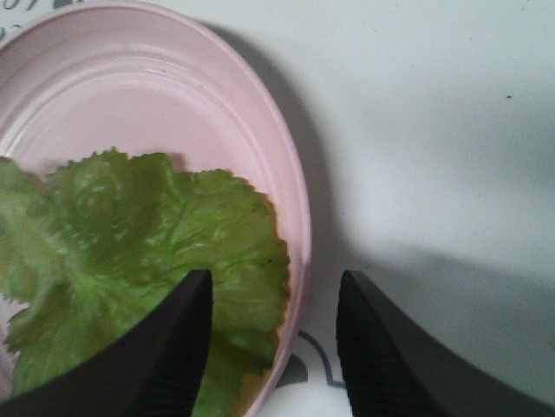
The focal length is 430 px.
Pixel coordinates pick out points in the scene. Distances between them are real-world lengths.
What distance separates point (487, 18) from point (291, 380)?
15.6 cm

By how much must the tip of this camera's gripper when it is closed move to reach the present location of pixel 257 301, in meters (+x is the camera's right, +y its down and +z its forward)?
(-0.007, 0.008, 0.036)

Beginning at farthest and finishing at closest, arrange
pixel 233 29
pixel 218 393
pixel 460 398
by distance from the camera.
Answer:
pixel 233 29, pixel 218 393, pixel 460 398

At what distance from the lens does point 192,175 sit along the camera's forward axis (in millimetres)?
190

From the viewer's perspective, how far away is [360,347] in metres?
0.097

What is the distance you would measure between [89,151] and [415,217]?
155 mm

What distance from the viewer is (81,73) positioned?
0.702 ft

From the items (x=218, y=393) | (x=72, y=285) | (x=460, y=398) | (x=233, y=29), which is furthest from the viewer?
(x=233, y=29)

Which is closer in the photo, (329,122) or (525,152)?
(525,152)

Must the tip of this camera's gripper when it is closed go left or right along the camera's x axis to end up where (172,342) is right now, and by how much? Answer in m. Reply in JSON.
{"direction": "left", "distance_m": 0.019}

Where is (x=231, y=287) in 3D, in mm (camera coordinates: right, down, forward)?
(-16, 33, 158)

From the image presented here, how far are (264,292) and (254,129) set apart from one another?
69 millimetres

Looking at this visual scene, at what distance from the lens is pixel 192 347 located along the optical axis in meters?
0.095

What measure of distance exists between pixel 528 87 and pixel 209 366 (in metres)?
0.149

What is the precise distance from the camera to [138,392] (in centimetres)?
6.3

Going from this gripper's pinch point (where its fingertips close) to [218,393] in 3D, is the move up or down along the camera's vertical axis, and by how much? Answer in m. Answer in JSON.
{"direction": "down", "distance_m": 0.036}

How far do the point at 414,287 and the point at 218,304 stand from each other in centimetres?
7.2

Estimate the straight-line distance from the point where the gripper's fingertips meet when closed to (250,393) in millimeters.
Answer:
48

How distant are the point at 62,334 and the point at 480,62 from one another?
0.628 ft

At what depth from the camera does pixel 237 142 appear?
189mm

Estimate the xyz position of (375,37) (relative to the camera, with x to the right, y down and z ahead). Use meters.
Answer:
(0.040, -0.064, 0.173)

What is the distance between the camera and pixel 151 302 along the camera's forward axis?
0.537 feet

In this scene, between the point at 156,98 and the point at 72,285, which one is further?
the point at 156,98

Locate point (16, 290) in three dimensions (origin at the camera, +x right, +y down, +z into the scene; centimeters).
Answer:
(-10.9, 3.9, 18.3)

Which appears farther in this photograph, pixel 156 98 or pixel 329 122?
pixel 156 98

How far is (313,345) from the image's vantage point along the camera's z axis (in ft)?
0.557

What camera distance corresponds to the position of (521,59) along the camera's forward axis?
156mm
